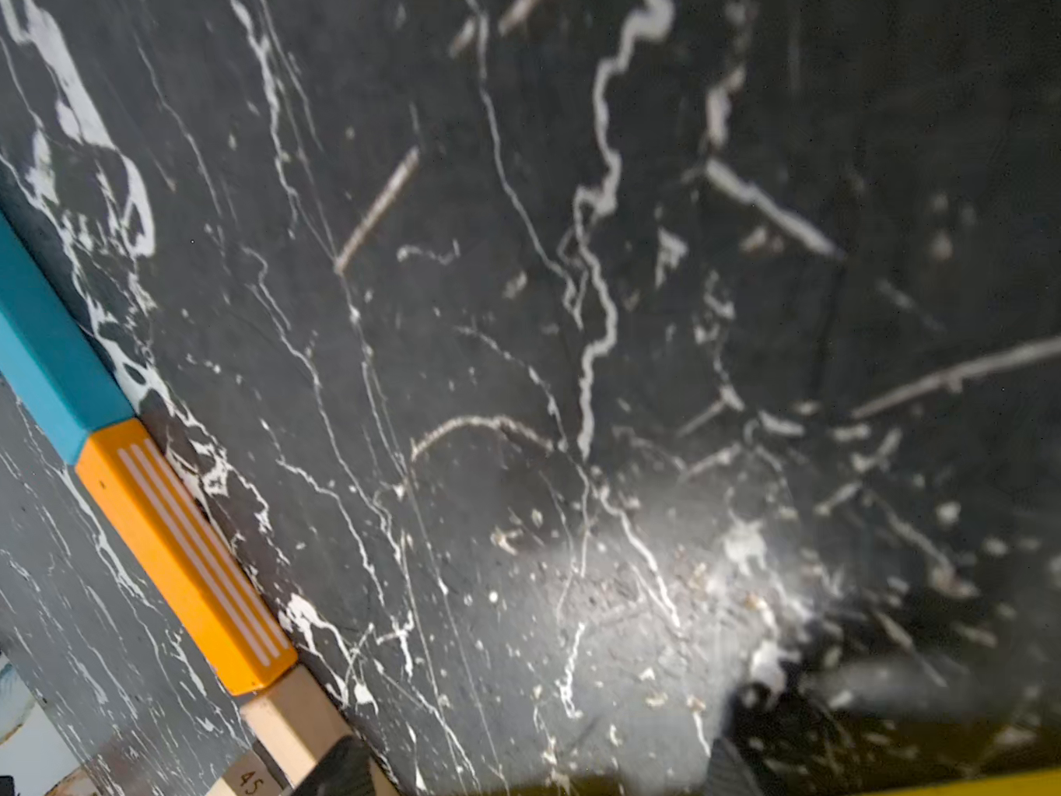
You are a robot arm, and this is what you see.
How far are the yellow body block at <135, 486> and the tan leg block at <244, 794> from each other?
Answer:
Around 15 cm.
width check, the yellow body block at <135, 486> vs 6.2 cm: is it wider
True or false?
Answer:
False.
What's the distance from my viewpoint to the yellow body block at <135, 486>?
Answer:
Depth: 15 cm.
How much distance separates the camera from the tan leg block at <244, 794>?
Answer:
Somewhere near 23 cm.
